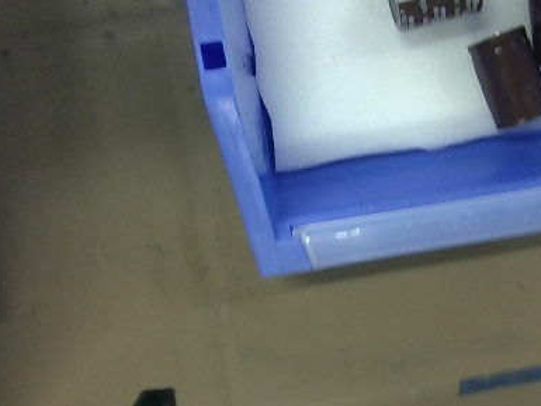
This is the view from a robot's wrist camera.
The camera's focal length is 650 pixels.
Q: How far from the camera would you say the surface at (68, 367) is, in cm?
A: I'd say 40.0 cm.
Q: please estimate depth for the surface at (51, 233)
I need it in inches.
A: 15.2 in, roughly.
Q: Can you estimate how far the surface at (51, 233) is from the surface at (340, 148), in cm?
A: roughly 17.4 cm
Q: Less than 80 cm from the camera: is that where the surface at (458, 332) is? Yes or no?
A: Yes.
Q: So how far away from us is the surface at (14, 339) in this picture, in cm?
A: I'd say 39.9 cm.
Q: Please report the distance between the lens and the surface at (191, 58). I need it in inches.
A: Depth: 14.4 in.
